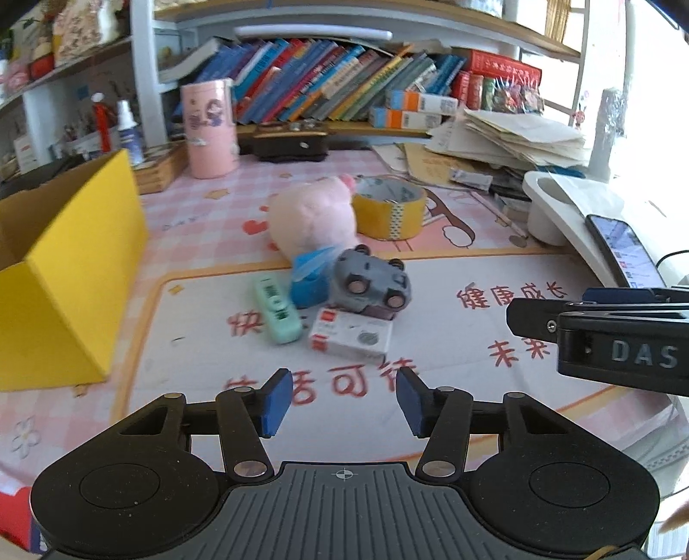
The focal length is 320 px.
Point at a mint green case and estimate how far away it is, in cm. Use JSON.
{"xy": [277, 309], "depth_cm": 23.5}
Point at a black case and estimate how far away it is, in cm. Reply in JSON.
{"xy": [290, 144], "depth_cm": 49.3}
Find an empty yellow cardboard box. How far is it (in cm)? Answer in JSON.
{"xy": [72, 275], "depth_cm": 16.3}
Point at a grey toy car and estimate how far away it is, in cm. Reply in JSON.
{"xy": [372, 281], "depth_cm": 22.3}
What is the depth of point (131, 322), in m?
0.24
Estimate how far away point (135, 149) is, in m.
0.40
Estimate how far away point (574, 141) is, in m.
0.40
